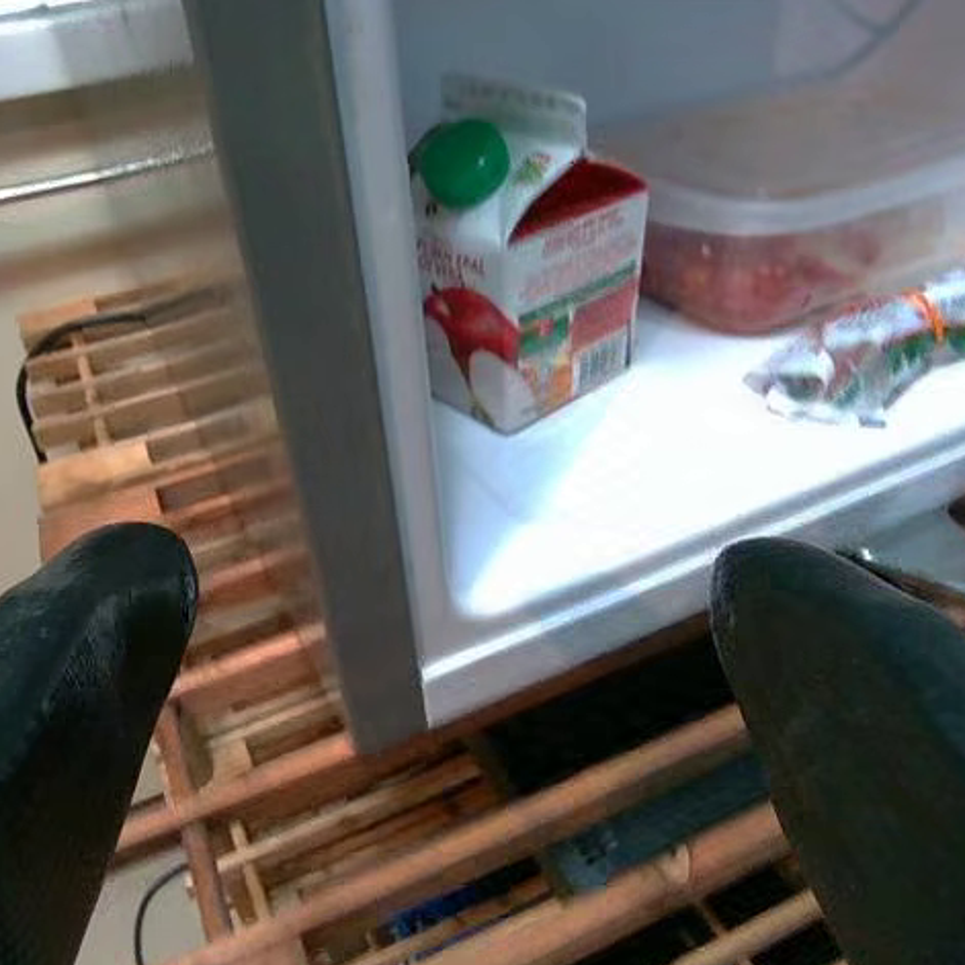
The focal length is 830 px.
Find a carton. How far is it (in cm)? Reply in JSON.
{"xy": [525, 287], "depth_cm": 27.1}
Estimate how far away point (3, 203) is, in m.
0.506
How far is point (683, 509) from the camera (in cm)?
26.4
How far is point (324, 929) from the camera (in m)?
0.201
